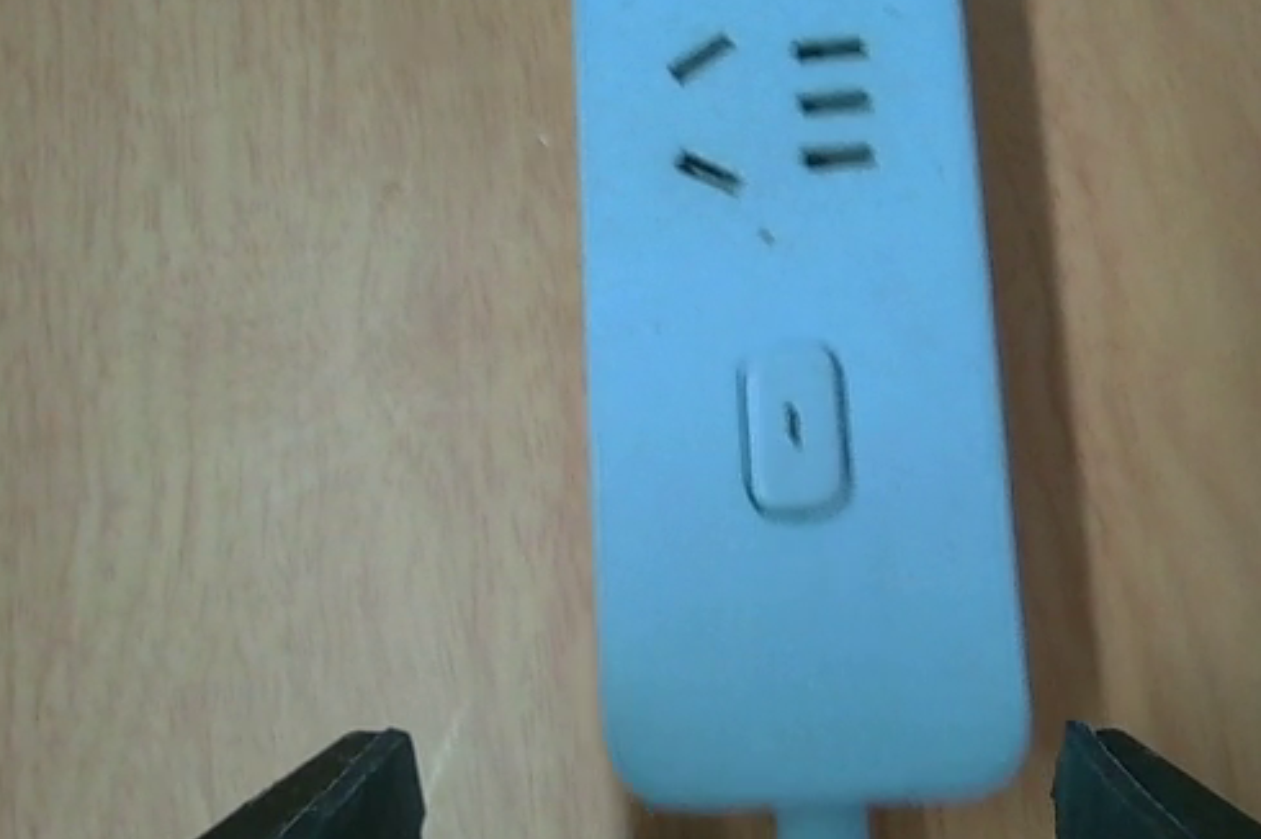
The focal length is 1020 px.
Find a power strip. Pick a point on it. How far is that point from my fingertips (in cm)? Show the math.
Where the fingertips would meet: at (735, 784), depth ≈ 9.5 cm
Power strip: at (806, 567), depth ≈ 10.4 cm
Forward = object depth - fingertip depth = 10.4 - 9.5 = 0.9 cm
Right of the fingertips ≈ 0.7 cm
Down from the fingertips ≈ -1.9 cm
Total distance = √(forward² + right² + down²) = √(0.9² + 0.7² + (-1.9)²) = 2.2 cm
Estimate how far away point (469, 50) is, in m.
0.15
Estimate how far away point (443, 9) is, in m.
0.15
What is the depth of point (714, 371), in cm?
10.7
